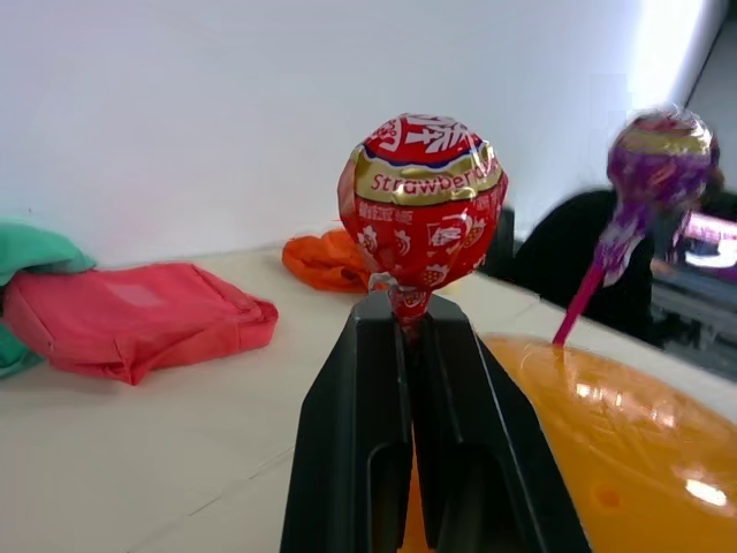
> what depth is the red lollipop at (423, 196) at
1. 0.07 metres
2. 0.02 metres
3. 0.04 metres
1
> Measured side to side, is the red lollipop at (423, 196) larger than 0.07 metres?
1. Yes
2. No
2
